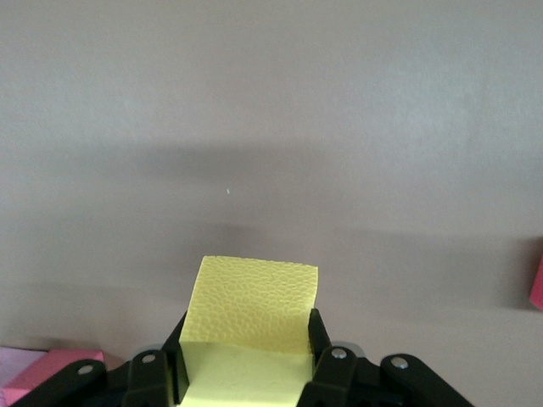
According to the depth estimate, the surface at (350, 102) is 27 cm from the camera.
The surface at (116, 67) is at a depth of 29 cm.
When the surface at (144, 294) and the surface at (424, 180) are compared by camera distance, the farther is the surface at (144, 294).
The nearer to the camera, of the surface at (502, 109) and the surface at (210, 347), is the surface at (210, 347).
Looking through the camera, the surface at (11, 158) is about 32 cm away.
